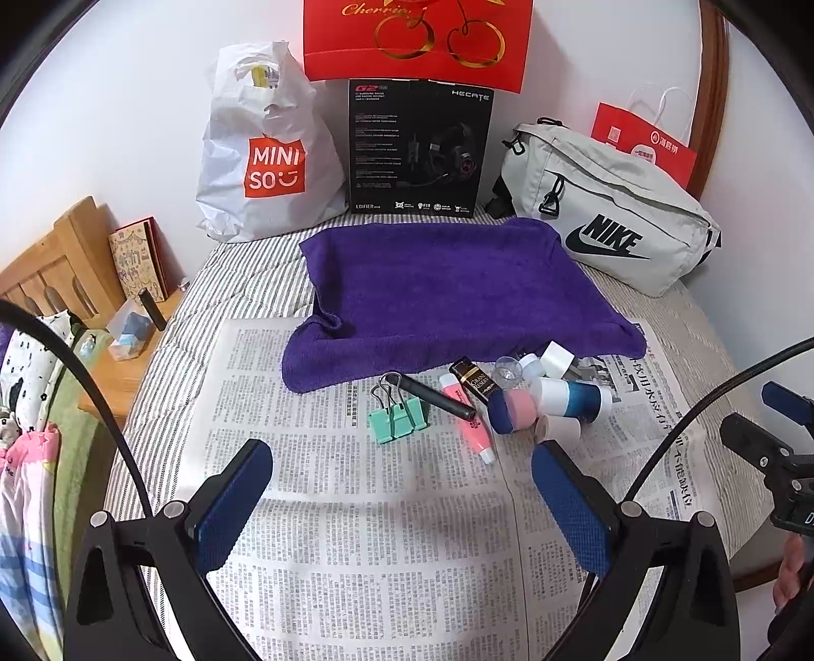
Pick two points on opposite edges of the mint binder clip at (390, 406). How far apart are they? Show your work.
Physical size ≈ 3.9 cm
Edges: (369, 415), (415, 397)
Size in pixels = √((415 − 369)² + (415 − 397)²) = 49 px
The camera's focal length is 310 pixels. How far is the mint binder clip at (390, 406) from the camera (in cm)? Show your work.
Distance from the camera = focal length × physical size ÷ size in pixels = 310 × 3.9 ÷ 49 = 24.7 cm
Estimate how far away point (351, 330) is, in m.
0.31
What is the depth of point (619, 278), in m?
0.41
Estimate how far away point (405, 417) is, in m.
0.24
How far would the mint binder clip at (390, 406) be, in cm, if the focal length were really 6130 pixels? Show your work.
Distance from the camera = focal length × physical size ÷ size in pixels = 6130 × 3.9 ÷ 49 = 487.9 cm
